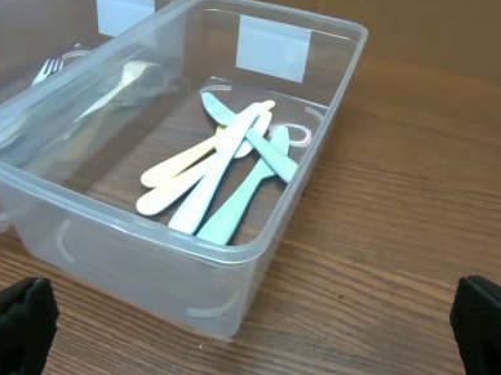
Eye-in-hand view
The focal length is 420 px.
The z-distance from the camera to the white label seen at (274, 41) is 18 inches.
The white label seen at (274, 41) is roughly 3 inches across.
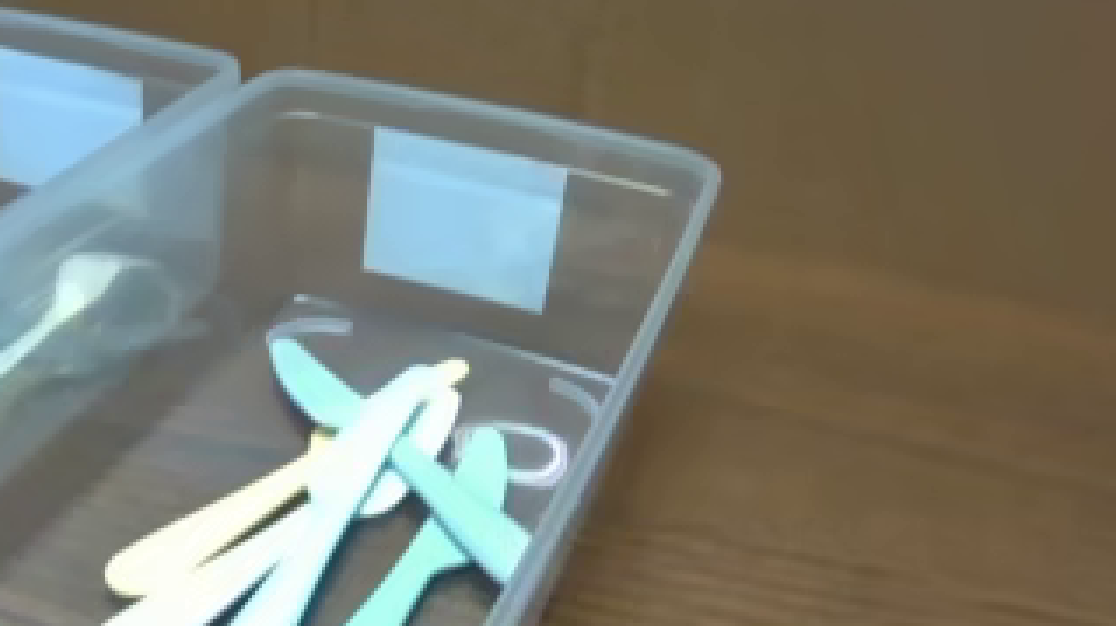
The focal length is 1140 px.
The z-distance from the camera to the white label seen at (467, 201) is 18 inches.
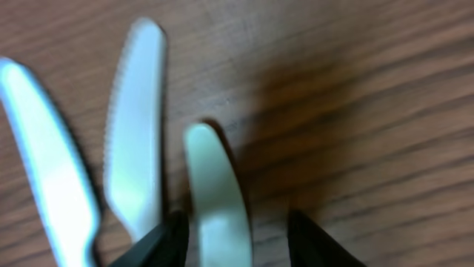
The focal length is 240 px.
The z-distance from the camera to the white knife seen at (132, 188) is 4 inches.
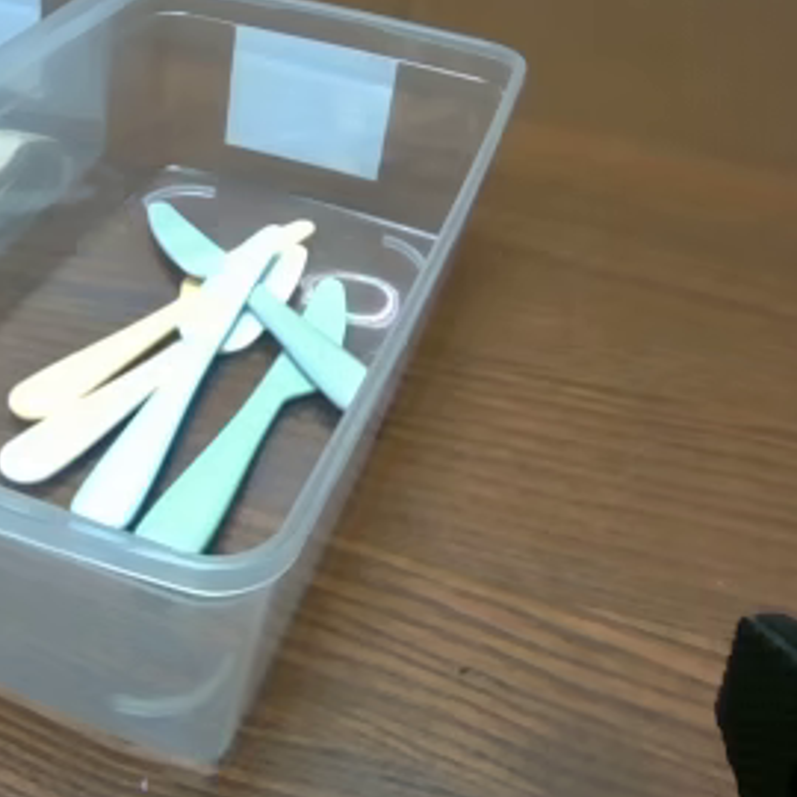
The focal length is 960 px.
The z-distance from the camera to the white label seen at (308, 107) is 18 inches.
